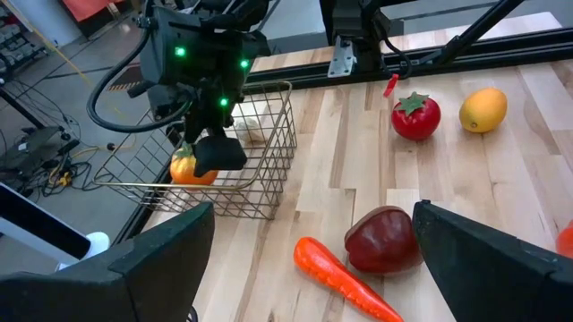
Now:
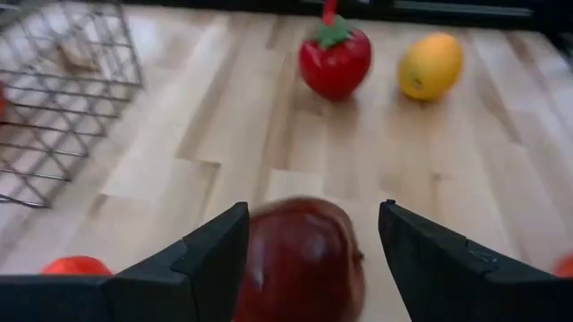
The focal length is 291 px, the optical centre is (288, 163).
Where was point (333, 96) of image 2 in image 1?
[417, 139]
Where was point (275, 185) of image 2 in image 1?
[390, 198]
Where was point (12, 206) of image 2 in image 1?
[257, 220]
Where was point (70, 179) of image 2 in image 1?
[278, 204]
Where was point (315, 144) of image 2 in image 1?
[410, 171]
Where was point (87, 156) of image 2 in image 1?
[282, 191]
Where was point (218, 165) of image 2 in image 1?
[355, 190]
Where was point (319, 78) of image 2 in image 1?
[407, 131]
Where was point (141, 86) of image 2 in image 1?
[296, 147]
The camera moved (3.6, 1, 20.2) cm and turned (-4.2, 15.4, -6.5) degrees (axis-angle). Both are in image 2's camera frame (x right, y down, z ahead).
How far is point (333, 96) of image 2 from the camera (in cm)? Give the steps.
Same point in image 1: (417, 139)
Lens distortion: small
With the camera's turn undone = (417, 139) rotated by (4.2, -15.4, 6.5) degrees = (335, 130)
Parallax in y = 130 − 96 = 34 px
Pixels from centre = 130 − 163 = -33 px
Depth = (focal length × move down − pixels from centre × move ahead) / parallax = (291 × 1 − (-33) × 20.2) / 34 = (291 − (-666.6)) / 34 = 957.6 / 34 = 28.2 cm
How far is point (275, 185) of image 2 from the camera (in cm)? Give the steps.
Same point in image 1: (390, 198)
Lens distortion: small
With the camera's turn undone = (390, 198) rotated by (4.2, -15.4, 6.5) degrees = (305, 182)
Parallax in x = 305 − 275 = 30 px
Pixels from centre = 305 − 288 = 17 px
Depth = (focal length × move right − pixels from centre × move ahead) / parallax = (291 × 3.6 − 17 × 20.2) / 30 = (1047.6 − 343.4) / 30 = 704.2 / 30 = 23.5 cm
